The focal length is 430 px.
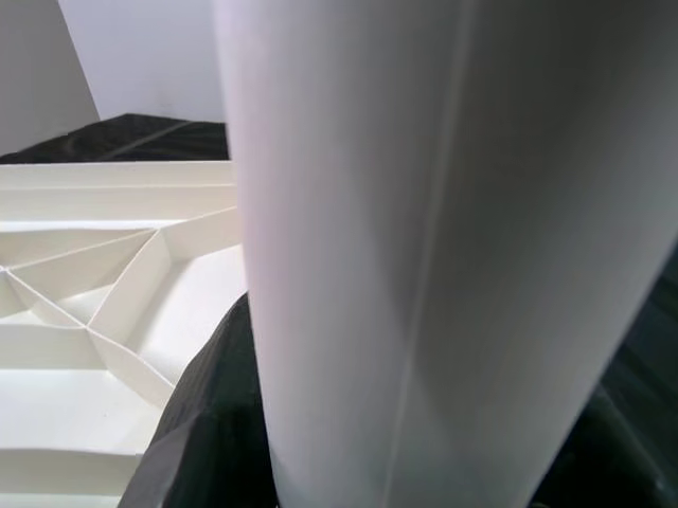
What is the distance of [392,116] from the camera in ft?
0.138

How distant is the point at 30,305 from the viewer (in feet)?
0.926

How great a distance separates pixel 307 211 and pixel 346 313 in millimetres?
13

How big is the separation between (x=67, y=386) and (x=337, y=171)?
0.847 ft

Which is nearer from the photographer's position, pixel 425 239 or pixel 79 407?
pixel 425 239

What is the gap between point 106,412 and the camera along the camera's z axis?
22.5 cm

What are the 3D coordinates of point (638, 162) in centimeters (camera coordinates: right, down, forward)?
(3.0, -0.9, 4.3)

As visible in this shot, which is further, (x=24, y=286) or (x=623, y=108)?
(x=24, y=286)

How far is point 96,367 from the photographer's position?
0.823ft

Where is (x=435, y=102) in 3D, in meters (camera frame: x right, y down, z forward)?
(0.009, -0.014, 0.041)

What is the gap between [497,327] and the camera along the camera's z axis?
52mm

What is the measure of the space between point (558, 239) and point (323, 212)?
2.6 centimetres

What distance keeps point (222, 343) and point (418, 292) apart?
0.035 metres

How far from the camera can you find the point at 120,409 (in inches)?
9.01

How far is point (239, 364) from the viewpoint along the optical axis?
0.064m

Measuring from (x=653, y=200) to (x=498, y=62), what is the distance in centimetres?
2.3

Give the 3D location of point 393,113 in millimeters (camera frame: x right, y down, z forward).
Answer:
(5, -13, 42)

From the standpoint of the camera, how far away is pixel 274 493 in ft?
0.212

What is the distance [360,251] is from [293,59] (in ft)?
0.070

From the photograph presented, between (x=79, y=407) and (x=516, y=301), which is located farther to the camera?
(x=79, y=407)

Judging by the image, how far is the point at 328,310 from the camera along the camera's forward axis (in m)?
0.053
